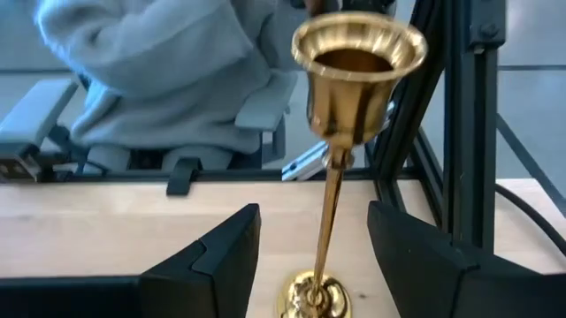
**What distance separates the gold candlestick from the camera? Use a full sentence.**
In camera coordinates, the gold candlestick has a depth of 93 mm.

